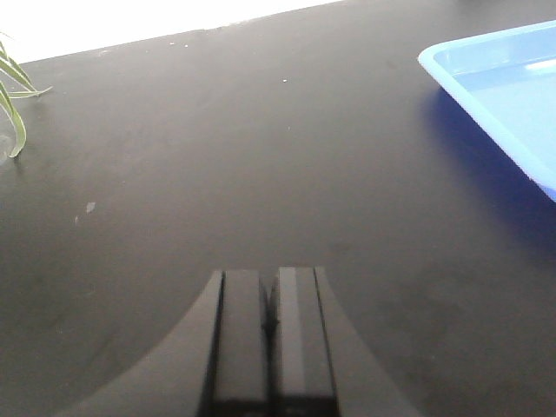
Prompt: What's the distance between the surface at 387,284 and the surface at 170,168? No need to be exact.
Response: Roughly 24 cm.

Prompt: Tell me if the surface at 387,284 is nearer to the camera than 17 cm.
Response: No.

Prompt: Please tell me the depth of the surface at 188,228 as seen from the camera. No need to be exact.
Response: Roughly 34 cm.

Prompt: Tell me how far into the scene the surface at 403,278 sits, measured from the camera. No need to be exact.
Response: Roughly 26 cm.

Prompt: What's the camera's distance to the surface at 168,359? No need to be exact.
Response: Roughly 8 cm.

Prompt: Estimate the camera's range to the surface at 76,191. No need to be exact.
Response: Roughly 41 cm.

